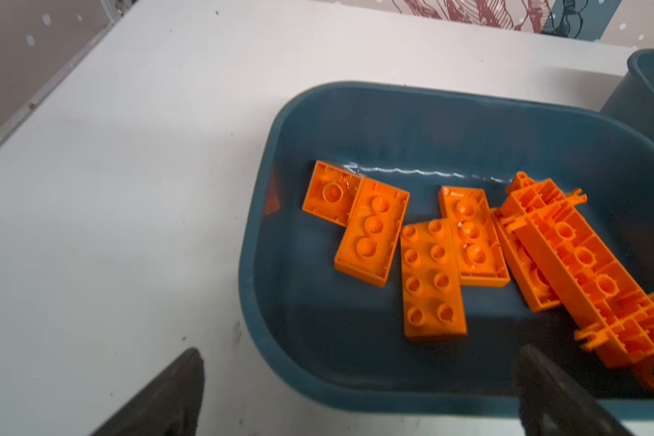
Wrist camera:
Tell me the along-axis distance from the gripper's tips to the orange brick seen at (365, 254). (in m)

0.092 m

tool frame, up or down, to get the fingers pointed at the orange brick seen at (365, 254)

down

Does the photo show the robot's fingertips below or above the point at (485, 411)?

above

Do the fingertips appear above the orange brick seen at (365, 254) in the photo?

no

